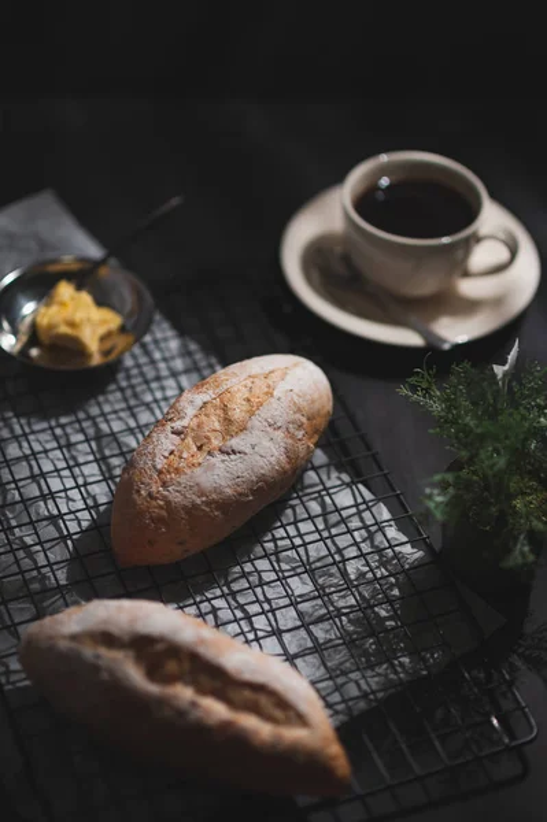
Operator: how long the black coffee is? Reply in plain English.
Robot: The object referred to as the black coffee is roughly 7.4 cm long.
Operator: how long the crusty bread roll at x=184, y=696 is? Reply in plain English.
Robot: The object referred to as the crusty bread roll at x=184, y=696 is roughly 16.0 cm long.
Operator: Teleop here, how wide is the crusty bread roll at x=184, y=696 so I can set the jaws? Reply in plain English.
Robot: The true width of the crusty bread roll at x=184, y=696 is 6.6 cm.
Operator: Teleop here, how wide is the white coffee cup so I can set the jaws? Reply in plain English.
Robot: The white coffee cup has a width of 8.7 cm.
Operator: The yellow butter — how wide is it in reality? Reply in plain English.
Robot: In reality, the yellow butter is 4.6 cm wide.
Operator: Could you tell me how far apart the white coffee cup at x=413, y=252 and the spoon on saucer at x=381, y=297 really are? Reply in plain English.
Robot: Taking depth into account, the white coffee cup at x=413, y=252 and the spoon on saucer at x=381, y=297 are 4.6 cm apart.
